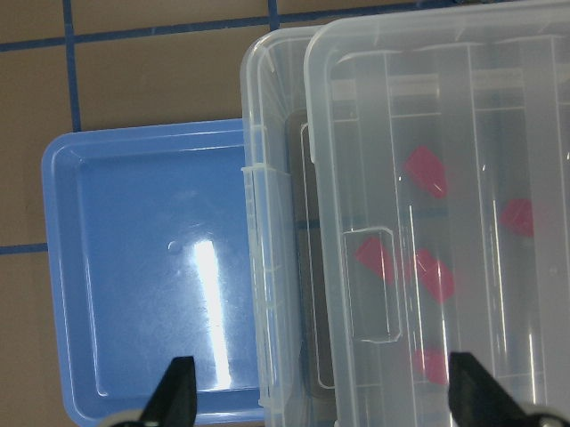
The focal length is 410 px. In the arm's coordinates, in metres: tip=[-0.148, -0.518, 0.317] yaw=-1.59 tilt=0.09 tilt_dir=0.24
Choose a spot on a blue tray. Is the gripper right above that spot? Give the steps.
Blue tray: at (145, 209)
Where the gripper would land: (304, 258)
Offset right in the image ~ -0.185 m
Offset up in the image ~ 0.058 m
Image right, in the arm's axes = (cos(yaw), sin(yaw)) = (cos(-1.59), sin(-1.59)) = (-0.019, -1.000)
Image up, in the arm's axes = (-sin(yaw), cos(yaw)) = (1.000, -0.019)
Move = offset right * image right + offset up * image up = -0.185 * (-0.019, -1.000) + 0.058 * (1.000, -0.019) = (0.062, 0.184) m
Goal = tip + move = (-0.148, -0.518) + (0.062, 0.184) = (-0.086, -0.334) m
Length of the move = sqrt(0.062**2 + 0.184**2) = 0.194 m
Lined up (within 0.02 m)? 0.194 >= 0.02, so no
